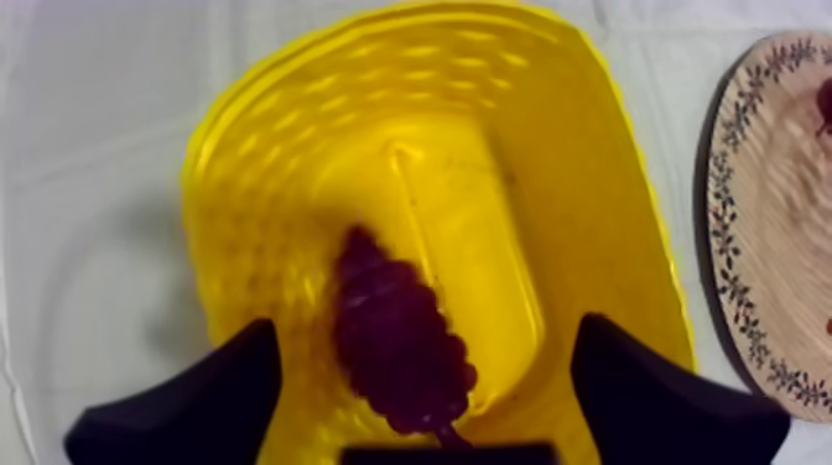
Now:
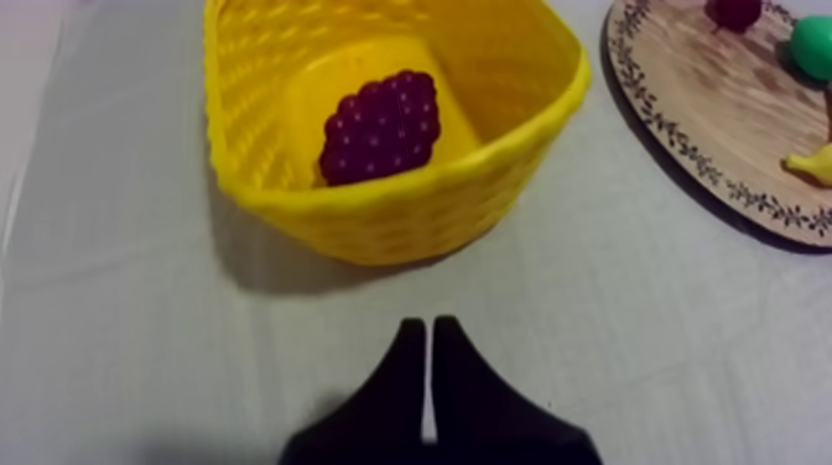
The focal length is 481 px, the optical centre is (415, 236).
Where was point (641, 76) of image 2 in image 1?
[733, 217]
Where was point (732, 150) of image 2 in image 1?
[790, 313]
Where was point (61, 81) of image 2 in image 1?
[15, 103]
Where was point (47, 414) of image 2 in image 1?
out of view
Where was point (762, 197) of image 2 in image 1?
[795, 375]
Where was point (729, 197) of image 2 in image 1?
[766, 380]
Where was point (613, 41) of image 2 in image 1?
[715, 157]
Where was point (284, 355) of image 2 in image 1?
out of view
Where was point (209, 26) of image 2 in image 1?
[200, 249]
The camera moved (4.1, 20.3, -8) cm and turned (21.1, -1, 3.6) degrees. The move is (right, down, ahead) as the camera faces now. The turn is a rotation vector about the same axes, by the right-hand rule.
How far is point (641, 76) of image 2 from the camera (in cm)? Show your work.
In image 1: (733, 217)
Lens distortion: too large to triangulate
Depth by eye ≈ 34.2 cm
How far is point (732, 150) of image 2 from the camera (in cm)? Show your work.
In image 1: (790, 313)
Lens distortion: too large to triangulate
Depth by eye ≈ 31.5 cm
